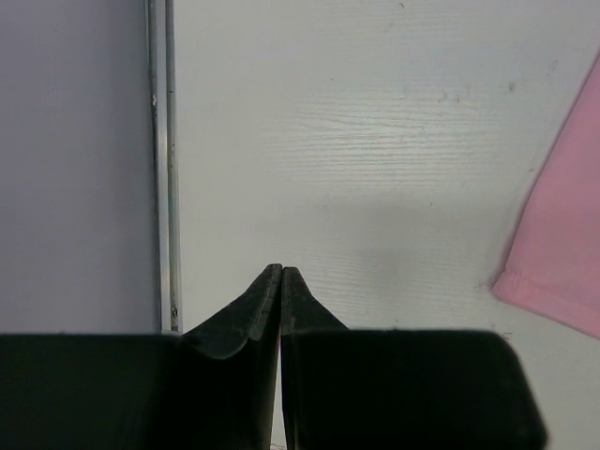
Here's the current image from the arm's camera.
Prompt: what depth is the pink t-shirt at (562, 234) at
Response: Close to 26.9 centimeters.

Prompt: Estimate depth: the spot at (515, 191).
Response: The depth is 27.4 centimeters.

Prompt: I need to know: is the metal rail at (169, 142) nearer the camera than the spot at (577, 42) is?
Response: No.

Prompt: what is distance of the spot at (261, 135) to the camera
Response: Estimated at 31.7 centimeters.

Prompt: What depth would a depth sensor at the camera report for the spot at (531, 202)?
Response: Approximately 27.2 centimeters.

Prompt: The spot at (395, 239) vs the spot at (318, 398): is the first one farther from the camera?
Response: Yes.

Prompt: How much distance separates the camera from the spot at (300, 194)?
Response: About 31.5 centimeters from the camera.

